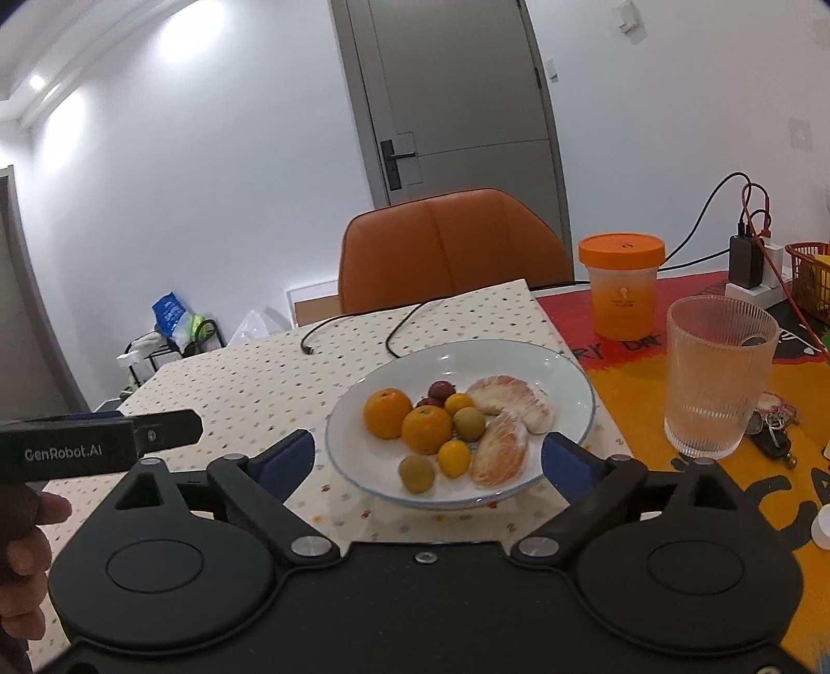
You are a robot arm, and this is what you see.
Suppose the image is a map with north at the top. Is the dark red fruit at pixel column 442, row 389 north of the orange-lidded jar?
No.
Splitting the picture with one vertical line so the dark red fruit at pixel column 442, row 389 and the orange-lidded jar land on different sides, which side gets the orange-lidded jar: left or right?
Right.
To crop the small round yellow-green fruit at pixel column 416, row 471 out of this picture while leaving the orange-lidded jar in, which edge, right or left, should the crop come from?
Left.
